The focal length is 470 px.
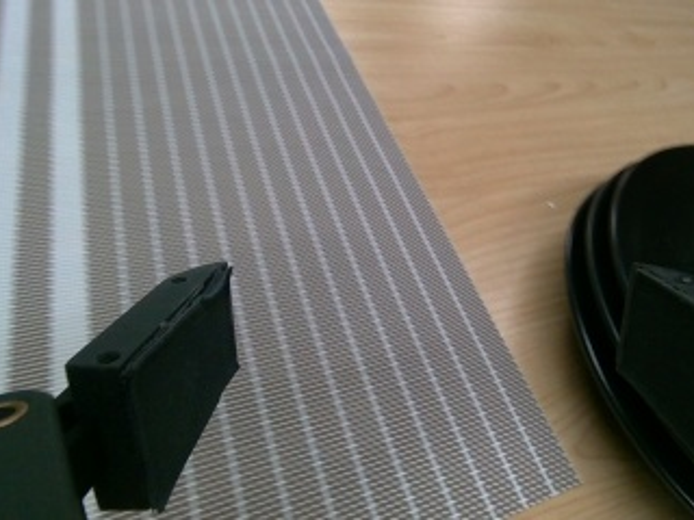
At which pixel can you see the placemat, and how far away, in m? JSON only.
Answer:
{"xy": [196, 163], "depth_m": 0.224}

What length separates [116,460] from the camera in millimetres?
68

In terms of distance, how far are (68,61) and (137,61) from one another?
3.2cm

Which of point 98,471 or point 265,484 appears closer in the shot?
point 98,471

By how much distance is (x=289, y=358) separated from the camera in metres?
0.175

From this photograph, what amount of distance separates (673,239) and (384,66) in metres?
0.198

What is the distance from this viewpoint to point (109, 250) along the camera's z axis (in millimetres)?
190

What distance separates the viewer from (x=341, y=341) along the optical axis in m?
0.183

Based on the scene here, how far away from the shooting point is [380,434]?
0.537 ft

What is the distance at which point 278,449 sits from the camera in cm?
15.6

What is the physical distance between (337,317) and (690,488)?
132 millimetres

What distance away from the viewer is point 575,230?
0.655ft

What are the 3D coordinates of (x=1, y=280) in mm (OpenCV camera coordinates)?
(-121, 7, 175)

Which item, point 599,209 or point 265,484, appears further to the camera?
point 599,209

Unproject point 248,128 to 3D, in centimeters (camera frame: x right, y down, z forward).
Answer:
(-5.0, -6.7, 24.4)

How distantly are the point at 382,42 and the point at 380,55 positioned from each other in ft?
0.057

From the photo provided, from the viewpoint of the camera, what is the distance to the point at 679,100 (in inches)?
13.98

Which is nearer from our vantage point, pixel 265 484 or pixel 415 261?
pixel 265 484
